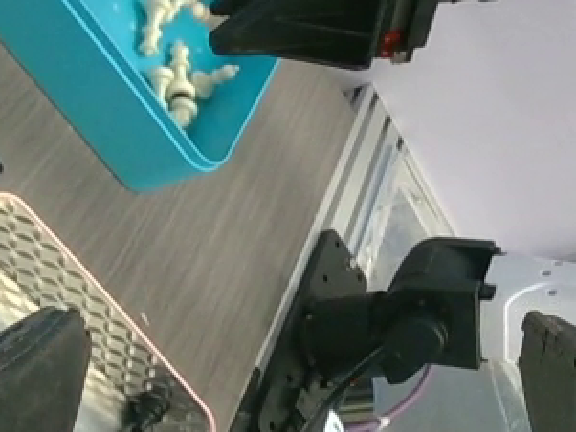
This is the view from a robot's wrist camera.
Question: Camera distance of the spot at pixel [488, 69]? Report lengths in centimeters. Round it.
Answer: Approximately 73 cm.

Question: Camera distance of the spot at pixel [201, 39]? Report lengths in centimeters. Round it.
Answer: Approximately 54 cm.

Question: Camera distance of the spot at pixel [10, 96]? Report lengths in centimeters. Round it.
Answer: Approximately 39 cm.

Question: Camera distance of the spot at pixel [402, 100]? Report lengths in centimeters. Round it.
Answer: Approximately 78 cm.

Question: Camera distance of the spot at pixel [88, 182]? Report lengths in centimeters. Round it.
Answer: Approximately 43 cm.

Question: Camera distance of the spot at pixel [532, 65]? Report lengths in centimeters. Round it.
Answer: Approximately 72 cm.

